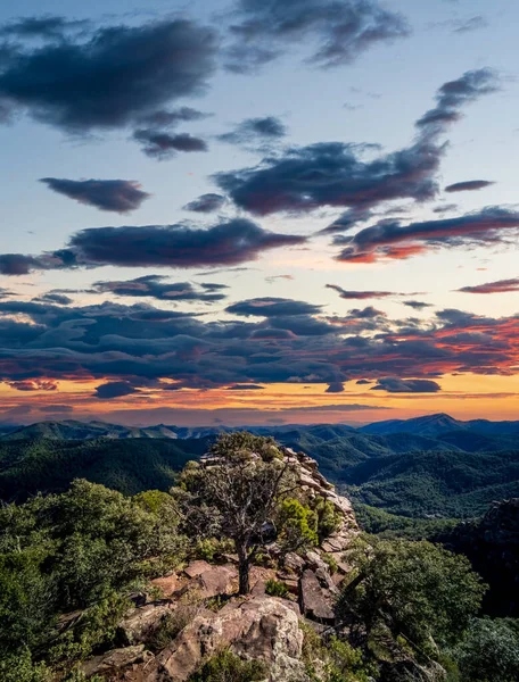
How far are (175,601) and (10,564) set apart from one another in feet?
48.6

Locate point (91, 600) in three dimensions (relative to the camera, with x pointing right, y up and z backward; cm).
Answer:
(-1414, -2191, -3597)

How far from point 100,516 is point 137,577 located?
10411 millimetres

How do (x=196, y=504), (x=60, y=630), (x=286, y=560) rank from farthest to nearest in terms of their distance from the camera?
1. (x=196, y=504)
2. (x=286, y=560)
3. (x=60, y=630)

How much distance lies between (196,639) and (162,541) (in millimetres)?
19444

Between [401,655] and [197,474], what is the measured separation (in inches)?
1736

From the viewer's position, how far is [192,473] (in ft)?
262

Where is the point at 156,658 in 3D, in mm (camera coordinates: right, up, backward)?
(-5948, -18369, -24656)

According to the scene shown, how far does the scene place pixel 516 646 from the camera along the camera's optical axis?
37094 mm

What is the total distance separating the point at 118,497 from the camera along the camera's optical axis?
52500mm

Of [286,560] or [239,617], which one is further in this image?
[286,560]

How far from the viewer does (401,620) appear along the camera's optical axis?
40406mm

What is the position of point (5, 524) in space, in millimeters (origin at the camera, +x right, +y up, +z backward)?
(-32301, -23340, -54219)

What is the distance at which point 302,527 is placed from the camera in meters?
61.9

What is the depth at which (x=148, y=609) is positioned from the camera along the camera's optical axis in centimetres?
3100

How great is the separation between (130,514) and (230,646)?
24.5 m

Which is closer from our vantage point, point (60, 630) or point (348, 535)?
point (60, 630)

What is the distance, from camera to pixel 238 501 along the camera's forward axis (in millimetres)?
48625

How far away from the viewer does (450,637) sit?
133 ft

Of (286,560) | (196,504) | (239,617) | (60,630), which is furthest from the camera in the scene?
(196,504)

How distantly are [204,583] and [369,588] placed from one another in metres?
16.4

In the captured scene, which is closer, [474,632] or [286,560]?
[474,632]

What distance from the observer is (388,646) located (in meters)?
40.2
